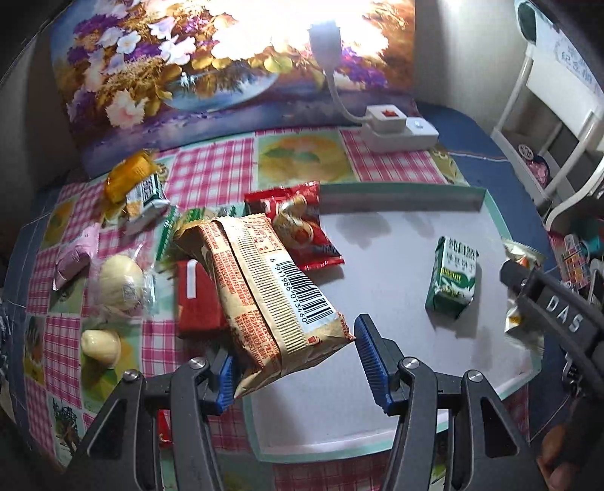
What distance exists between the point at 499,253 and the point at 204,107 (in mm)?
439

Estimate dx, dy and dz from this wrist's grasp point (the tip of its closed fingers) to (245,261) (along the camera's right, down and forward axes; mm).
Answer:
(-24, -34, -30)

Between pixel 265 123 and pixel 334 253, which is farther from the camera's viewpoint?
pixel 265 123

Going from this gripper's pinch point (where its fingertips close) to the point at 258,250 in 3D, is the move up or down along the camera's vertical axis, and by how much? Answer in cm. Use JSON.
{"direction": "up", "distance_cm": 3.9}

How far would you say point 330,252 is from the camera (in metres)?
0.20

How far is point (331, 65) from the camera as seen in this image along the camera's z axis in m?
0.18

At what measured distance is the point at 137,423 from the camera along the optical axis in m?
0.04

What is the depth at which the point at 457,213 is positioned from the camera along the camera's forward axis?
0.23 meters

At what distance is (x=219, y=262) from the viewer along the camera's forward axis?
0.10 m

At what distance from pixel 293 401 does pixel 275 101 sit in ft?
1.15

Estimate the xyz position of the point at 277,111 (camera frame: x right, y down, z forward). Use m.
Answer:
(-0.033, -0.210, 0.281)

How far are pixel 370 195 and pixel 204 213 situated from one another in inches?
6.71

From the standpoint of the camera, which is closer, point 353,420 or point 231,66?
point 353,420

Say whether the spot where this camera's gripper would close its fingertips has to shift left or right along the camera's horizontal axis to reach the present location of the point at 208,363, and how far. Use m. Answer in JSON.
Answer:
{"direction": "left", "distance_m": 0.034}

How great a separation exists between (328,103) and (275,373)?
0.33 metres

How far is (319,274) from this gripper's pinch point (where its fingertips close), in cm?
7.9

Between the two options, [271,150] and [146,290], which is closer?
[146,290]

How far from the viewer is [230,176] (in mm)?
264

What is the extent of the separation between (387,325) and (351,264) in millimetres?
64

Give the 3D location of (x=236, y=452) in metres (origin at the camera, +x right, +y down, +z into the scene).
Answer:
(-0.055, 0.164, 0.141)

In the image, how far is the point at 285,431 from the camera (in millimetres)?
149

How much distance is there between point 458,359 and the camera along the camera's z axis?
164 mm

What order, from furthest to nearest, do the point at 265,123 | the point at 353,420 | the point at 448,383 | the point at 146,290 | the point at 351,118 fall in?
the point at 265,123 > the point at 351,118 > the point at 146,290 > the point at 353,420 > the point at 448,383

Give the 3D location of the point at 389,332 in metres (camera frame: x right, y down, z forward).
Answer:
(0.075, 0.062, 0.181)

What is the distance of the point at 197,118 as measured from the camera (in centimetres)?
27.1

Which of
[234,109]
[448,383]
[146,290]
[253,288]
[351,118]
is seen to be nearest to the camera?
[448,383]

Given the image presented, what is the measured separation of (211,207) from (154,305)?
12.4 cm
